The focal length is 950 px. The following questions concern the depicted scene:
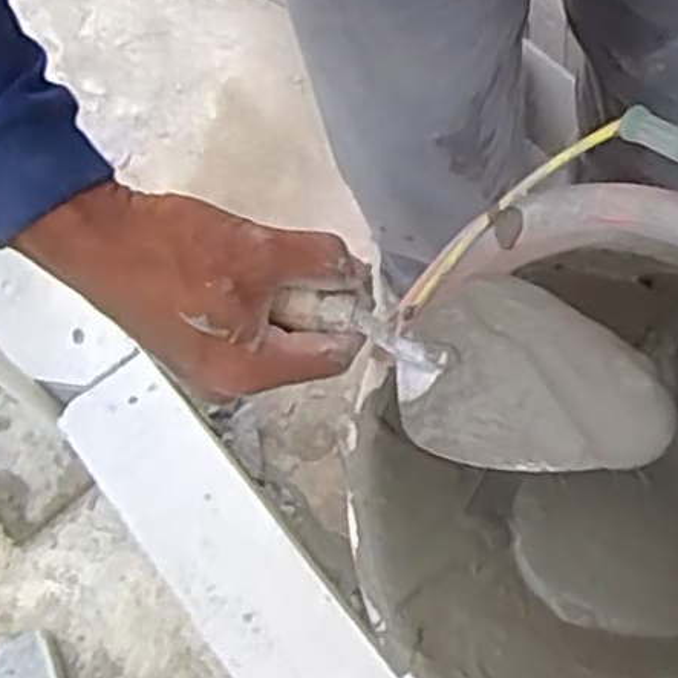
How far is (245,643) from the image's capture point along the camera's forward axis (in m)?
0.758

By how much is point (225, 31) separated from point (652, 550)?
1.263 meters

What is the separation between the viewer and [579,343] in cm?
42.0

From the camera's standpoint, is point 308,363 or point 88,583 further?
point 88,583

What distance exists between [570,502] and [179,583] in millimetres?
345

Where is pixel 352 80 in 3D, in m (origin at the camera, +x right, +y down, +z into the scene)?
(0.010, -0.168, 0.621)

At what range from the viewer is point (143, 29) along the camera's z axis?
1.614m

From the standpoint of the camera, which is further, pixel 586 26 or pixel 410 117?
pixel 586 26

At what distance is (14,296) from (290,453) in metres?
0.414

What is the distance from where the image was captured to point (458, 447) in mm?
439

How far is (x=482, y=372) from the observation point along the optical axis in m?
0.442

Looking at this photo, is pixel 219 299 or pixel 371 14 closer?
pixel 219 299

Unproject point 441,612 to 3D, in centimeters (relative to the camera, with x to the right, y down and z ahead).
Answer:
(5.9, 15.6, 53.9)

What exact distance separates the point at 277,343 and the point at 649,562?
298mm

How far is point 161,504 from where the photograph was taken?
0.825 m

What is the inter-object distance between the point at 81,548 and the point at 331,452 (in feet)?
1.068

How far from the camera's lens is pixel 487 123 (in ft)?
2.149

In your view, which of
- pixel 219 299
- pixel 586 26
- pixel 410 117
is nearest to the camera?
pixel 219 299

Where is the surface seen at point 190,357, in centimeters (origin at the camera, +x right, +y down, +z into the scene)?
(-6.2, 0.8, 41.7)

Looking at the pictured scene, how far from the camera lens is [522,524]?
1.944 ft

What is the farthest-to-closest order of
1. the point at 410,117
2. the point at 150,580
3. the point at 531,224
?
the point at 150,580, the point at 410,117, the point at 531,224

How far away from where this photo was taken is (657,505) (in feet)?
1.944

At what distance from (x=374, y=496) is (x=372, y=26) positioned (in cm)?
28.0
